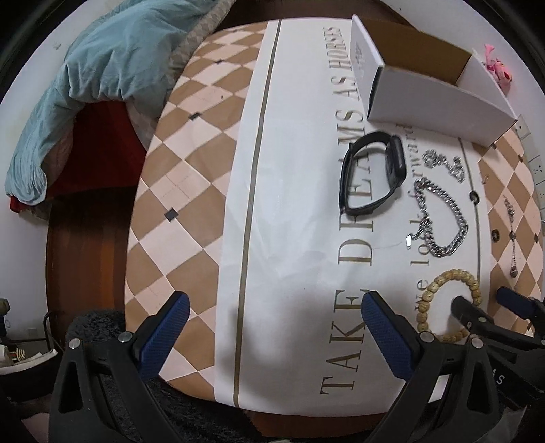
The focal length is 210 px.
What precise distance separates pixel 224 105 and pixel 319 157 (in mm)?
128

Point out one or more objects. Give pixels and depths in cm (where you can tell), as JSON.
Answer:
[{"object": "blue duvet", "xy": [102, 61]}, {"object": "checked cloth", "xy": [190, 164], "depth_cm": 19.5}]

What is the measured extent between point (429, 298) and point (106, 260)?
1101mm

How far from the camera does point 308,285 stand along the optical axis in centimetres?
15.5

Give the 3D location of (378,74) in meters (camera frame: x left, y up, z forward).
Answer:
(-0.081, 0.122, 0.112)

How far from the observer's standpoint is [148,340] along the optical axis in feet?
0.21

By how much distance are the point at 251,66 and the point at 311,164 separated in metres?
0.18

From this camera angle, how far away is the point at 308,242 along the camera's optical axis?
0.528 ft

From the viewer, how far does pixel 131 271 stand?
0.617ft

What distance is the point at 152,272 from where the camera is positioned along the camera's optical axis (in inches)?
7.17

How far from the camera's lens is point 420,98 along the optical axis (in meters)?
0.12

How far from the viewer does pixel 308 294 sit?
0.506 ft

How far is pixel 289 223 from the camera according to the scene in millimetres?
166

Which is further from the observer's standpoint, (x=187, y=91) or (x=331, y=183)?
(x=187, y=91)

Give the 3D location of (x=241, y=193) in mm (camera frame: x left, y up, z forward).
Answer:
(28, 33, 178)

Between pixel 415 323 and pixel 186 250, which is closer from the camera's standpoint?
pixel 415 323

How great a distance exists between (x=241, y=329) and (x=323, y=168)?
0.15 m

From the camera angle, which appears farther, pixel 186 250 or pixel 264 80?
pixel 264 80
